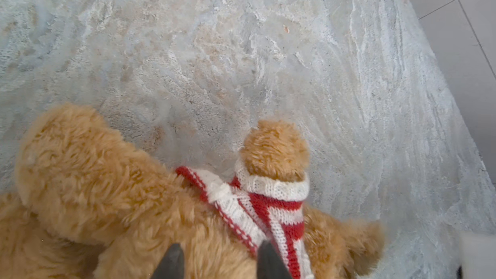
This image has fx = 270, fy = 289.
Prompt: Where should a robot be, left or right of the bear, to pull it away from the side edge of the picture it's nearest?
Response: right

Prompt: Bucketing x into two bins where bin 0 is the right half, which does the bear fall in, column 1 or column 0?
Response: column 1

